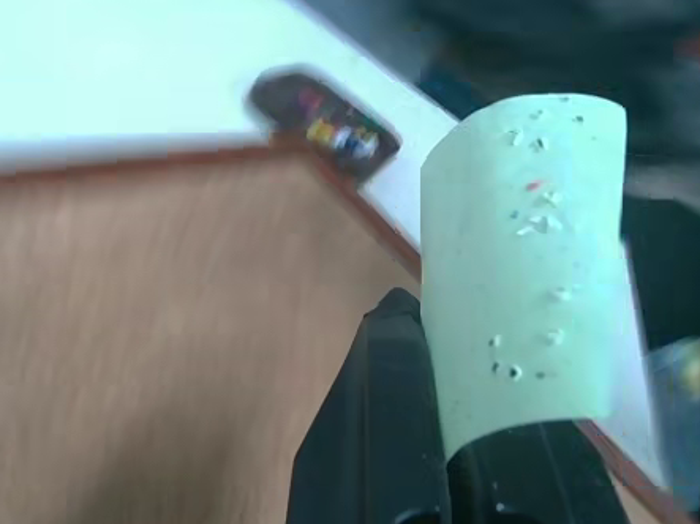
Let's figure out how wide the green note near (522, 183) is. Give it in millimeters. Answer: Around 25 mm across.
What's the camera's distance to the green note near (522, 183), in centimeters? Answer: About 7.7 cm.
